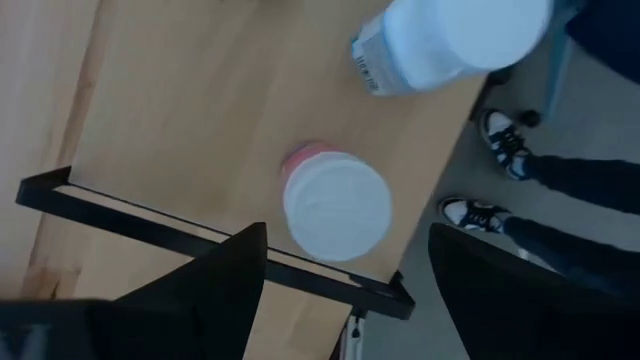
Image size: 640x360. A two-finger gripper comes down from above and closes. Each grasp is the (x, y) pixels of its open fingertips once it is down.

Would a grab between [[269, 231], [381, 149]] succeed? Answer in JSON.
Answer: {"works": true}

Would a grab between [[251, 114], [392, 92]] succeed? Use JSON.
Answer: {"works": false, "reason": "misses"}

